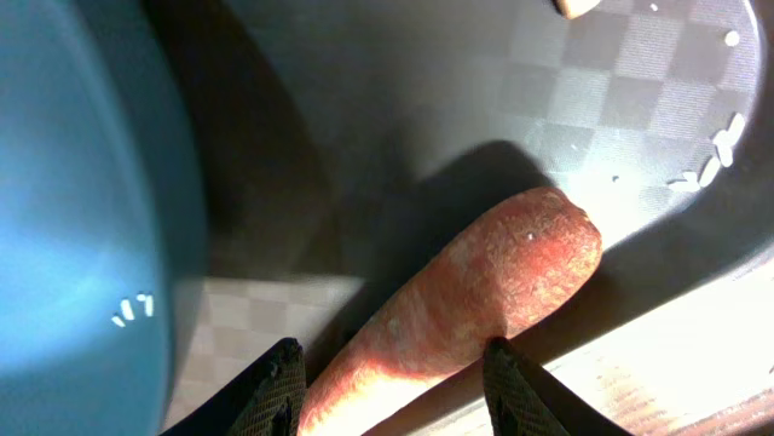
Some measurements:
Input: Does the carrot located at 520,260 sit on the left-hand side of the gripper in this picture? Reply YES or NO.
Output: NO.
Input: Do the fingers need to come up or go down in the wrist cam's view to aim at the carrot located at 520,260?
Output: up
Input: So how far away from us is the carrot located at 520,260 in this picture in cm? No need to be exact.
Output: 9
